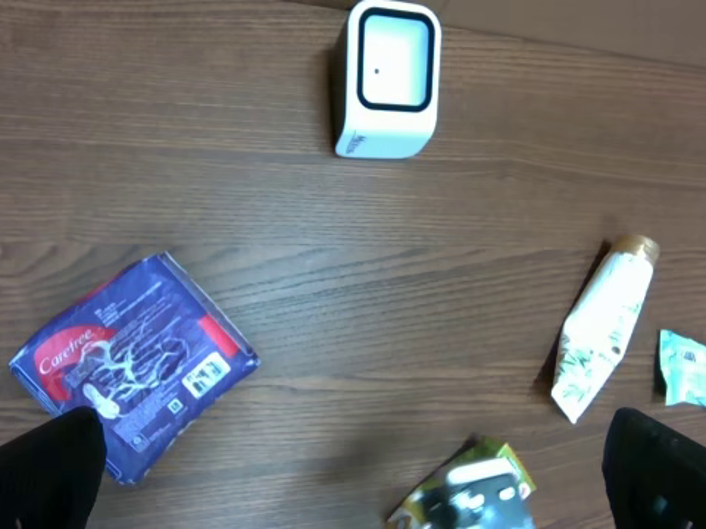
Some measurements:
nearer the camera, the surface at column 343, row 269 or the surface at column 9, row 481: surface at column 9, row 481
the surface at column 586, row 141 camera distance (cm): 58.0
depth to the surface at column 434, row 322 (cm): 48.4
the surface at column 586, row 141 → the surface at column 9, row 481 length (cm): 63.7
